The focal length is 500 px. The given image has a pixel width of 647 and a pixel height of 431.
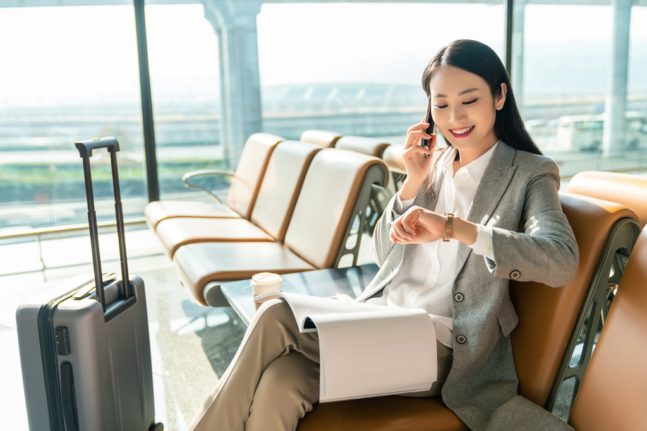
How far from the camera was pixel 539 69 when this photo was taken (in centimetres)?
476

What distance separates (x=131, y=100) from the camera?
3805 mm

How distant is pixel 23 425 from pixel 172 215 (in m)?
1.57

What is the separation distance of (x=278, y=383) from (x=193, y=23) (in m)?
3.39

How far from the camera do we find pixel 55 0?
3465 millimetres

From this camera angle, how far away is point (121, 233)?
1495 mm

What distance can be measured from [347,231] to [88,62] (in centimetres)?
269

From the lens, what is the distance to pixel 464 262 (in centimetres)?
121

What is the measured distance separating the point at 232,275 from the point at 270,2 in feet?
8.81

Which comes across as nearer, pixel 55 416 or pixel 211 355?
pixel 55 416

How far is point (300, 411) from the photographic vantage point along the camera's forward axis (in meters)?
1.07

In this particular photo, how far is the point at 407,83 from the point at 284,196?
7.48 feet

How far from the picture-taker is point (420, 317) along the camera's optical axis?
1.11 m

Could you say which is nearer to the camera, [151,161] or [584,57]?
[151,161]

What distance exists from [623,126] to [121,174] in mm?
4745

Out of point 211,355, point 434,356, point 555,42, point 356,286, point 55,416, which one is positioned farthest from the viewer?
point 555,42

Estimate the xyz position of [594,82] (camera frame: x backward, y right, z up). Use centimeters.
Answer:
(-496, 266, 130)

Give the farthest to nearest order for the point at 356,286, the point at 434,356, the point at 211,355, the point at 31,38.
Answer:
the point at 31,38 → the point at 211,355 → the point at 356,286 → the point at 434,356

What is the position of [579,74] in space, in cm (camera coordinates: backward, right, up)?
(-490, 249, 137)

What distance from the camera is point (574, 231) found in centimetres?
116

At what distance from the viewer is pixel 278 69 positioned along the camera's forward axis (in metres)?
4.04

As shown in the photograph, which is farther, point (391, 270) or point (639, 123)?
point (639, 123)

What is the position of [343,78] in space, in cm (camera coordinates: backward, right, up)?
(-425, 17, 115)
